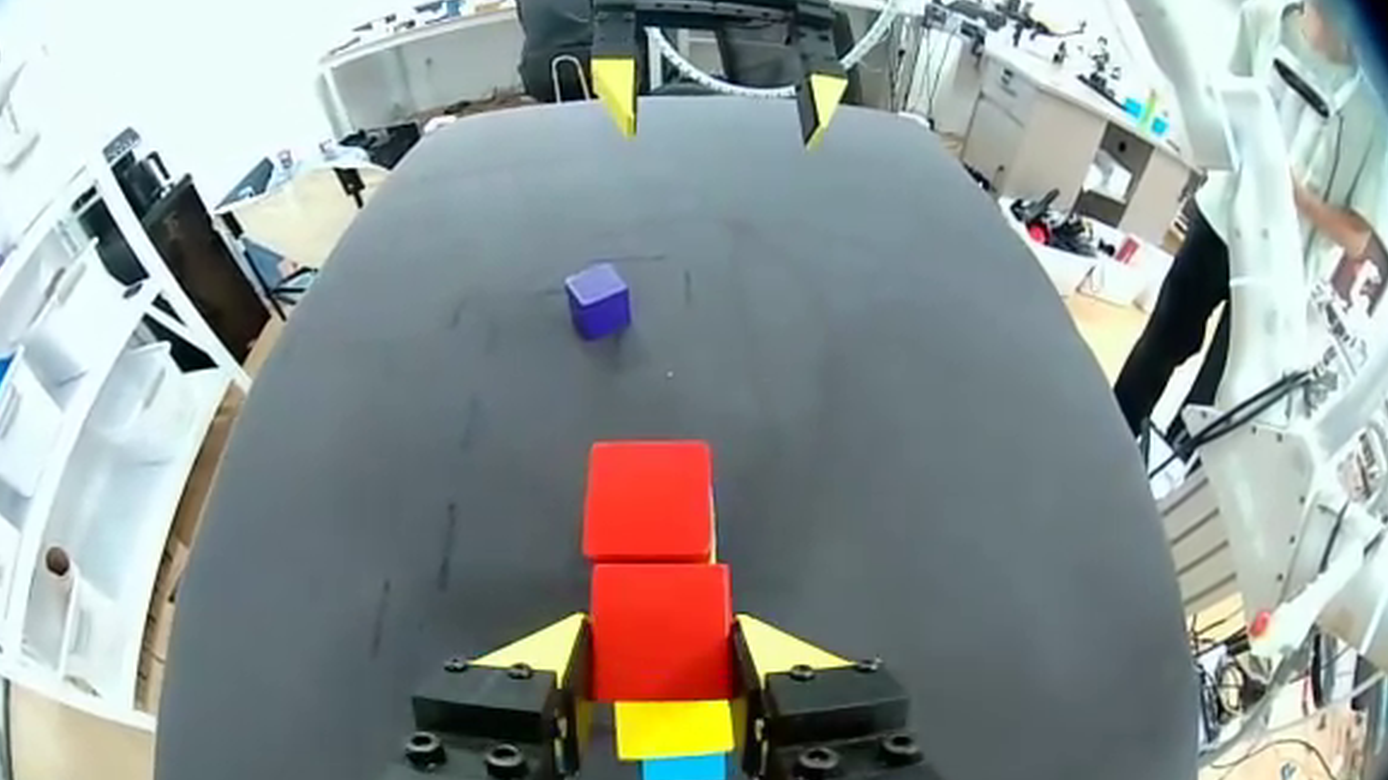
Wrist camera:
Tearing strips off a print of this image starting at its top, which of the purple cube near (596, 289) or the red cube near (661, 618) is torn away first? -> the purple cube
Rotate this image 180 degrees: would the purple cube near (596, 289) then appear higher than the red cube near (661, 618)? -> no
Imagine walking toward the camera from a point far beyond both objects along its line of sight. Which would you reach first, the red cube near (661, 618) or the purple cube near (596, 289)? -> the purple cube
